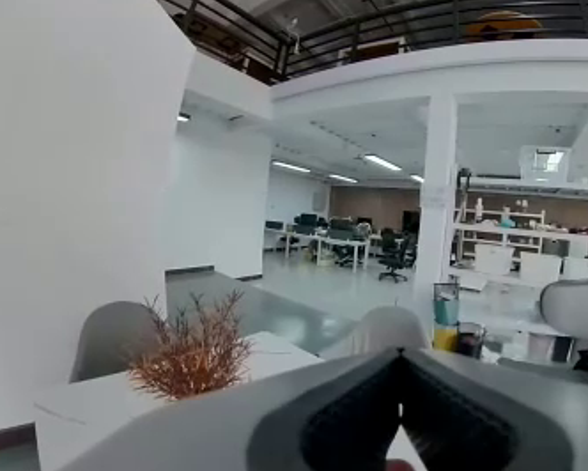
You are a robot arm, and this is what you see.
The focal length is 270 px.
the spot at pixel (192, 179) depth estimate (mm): 4481
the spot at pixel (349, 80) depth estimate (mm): 2640
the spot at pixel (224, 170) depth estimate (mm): 4828
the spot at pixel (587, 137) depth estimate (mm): 1718
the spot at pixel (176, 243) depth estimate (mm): 4455
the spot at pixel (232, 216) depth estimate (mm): 5077
